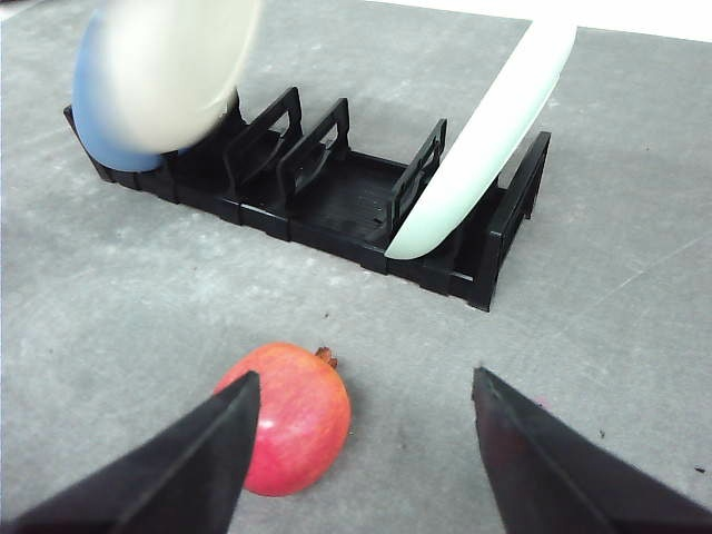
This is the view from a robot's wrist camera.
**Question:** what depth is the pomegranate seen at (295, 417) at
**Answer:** 0.252m

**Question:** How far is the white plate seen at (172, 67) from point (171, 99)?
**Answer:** 0.025m

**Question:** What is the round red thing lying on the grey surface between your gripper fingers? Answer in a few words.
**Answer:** a pomegranate

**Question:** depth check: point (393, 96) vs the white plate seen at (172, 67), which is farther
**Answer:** Point (393, 96)

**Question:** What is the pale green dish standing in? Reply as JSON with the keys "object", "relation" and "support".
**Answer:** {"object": "pale green dish", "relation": "in", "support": "black rack"}

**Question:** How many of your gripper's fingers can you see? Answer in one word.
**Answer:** Two

